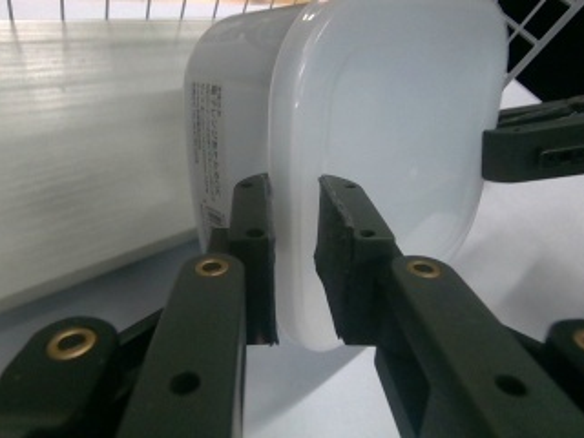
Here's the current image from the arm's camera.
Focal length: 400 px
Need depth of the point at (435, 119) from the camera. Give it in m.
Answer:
Approximately 0.16m.
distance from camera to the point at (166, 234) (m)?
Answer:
Approximately 0.16m.
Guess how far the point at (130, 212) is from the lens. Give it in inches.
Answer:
Approximately 6in.
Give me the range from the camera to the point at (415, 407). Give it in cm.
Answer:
Approximately 7cm.
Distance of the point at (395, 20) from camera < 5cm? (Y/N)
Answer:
N.
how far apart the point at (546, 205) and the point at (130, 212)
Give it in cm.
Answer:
Approximately 32cm.
